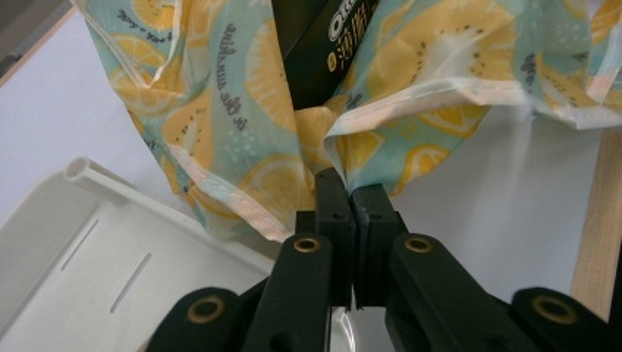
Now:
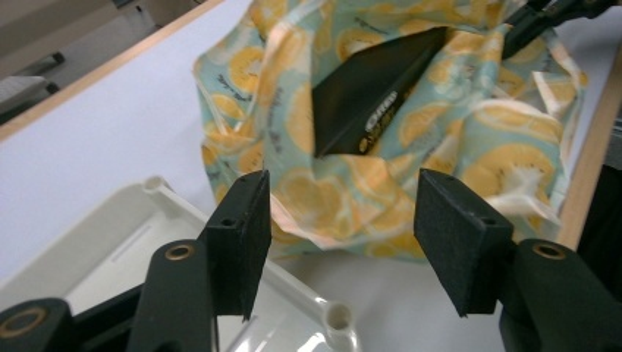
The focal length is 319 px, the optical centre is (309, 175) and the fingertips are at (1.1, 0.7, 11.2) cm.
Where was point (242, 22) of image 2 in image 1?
out of view
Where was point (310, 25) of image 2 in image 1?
out of view
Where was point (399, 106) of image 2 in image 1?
[373, 6]
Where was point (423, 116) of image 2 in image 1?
[400, 13]
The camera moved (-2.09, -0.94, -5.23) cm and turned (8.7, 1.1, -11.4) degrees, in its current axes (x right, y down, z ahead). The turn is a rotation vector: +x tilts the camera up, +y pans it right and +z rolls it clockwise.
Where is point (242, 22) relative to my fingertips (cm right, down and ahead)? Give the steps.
Match in image 1: out of view, so can't triangulate
Depth ≈ 24.7 cm
Right of the camera = (x - centre x) · depth / focal length = (242 - 309) · 24.7 / 319 = -5.2 cm
Down from the camera = (y - centre y) · depth / focal length = (22 - 175) · 24.7 / 319 = -11.8 cm
Offset = (right, down, depth) - fingertips = (-5.2, -11.8, 24.7) - (1.1, 0.7, 11.2) = (-6.3, -12.5, 13.5) cm
If I closed now, would that point be between the fingertips? no
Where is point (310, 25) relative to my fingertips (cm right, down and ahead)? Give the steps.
Match in image 1: out of view, so can't triangulate
Depth ≈ 22.2 cm
Right of the camera = (x - centre x) · depth / focal length = (310 - 309) · 22.2 / 319 = 0.1 cm
Down from the camera = (y - centre y) · depth / focal length = (25 - 175) · 22.2 / 319 = -10.4 cm
Offset = (right, down, depth) - fingertips = (0.1, -10.4, 22.2) - (1.1, 0.7, 11.2) = (-1.0, -11.1, 11.0) cm
If I closed now, would that point be between the fingertips? no
